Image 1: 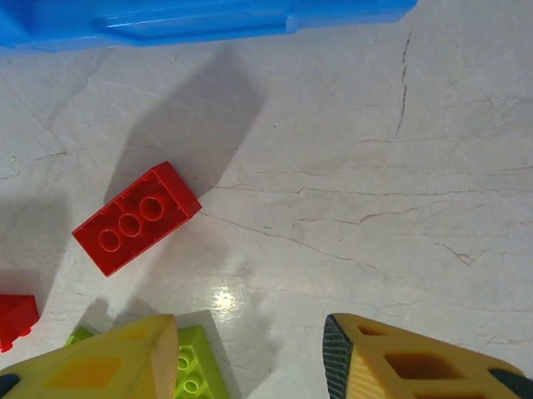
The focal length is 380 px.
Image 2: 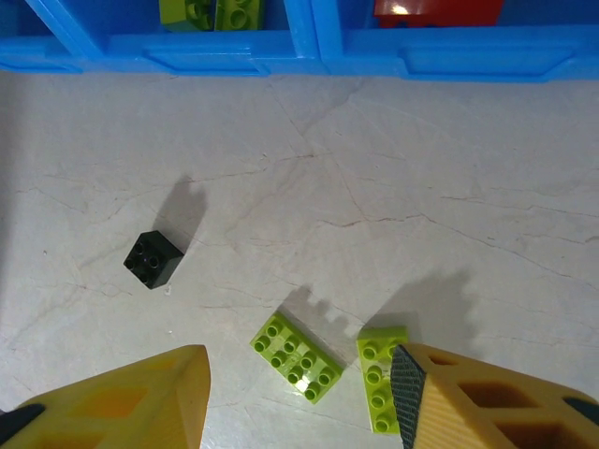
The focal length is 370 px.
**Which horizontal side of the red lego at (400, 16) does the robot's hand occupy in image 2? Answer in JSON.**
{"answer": "left"}

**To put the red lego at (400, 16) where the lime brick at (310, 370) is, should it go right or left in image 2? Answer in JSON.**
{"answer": "left"}

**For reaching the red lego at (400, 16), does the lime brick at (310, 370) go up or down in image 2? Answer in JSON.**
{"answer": "up"}

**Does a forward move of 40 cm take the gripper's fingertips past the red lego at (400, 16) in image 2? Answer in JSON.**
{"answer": true}

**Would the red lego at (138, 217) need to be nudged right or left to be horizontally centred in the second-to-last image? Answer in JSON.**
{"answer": "right"}

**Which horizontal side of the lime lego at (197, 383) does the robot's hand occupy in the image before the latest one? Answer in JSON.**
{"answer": "right"}

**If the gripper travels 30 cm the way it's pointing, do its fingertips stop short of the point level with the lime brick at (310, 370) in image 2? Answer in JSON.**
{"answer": false}

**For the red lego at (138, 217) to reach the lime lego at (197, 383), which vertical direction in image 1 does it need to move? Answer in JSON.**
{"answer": "down"}

